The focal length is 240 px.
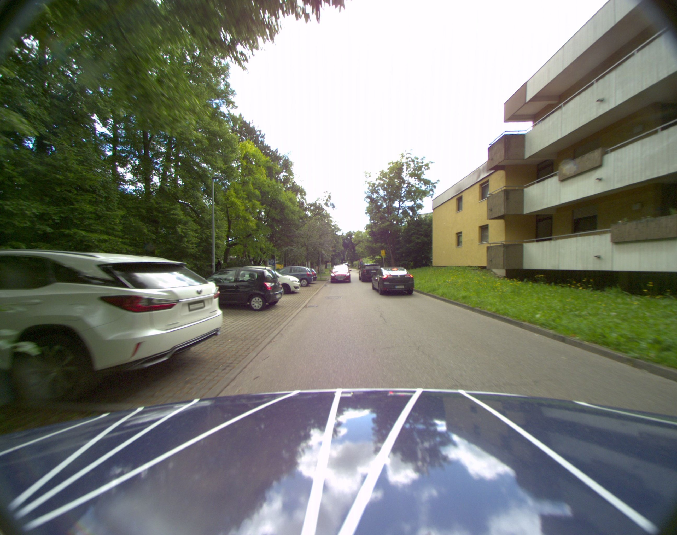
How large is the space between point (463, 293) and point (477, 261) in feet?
23.8

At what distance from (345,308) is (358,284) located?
448 inches

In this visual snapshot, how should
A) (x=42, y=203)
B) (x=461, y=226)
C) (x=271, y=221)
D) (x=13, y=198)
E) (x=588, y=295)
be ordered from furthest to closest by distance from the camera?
1. (x=271, y=221)
2. (x=461, y=226)
3. (x=42, y=203)
4. (x=13, y=198)
5. (x=588, y=295)

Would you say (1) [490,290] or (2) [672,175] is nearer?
(2) [672,175]

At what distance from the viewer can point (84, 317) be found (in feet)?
8.15

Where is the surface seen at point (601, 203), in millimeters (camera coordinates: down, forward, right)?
(-2713, 9665, 10620)

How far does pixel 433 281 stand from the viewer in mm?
13367

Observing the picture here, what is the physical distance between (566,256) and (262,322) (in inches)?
467

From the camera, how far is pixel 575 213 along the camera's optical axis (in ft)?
35.3

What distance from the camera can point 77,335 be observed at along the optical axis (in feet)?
7.99

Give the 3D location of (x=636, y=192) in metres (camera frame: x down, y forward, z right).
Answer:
(-2.77, 8.51, 10.61)

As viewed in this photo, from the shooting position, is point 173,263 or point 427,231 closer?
point 173,263

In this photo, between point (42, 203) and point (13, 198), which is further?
point (42, 203)

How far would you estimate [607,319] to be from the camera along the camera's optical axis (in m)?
5.43

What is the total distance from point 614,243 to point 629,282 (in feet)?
7.73

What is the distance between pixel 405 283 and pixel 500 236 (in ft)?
22.0

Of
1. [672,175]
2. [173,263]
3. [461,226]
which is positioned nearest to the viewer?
[672,175]

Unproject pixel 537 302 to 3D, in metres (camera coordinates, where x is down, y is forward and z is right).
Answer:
(1.02, 7.43, 6.18)

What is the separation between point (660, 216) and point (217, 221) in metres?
21.4

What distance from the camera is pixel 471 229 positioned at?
16.5 metres

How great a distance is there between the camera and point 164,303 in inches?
116

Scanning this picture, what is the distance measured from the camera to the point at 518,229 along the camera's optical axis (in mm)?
12982

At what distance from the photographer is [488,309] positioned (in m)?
7.31
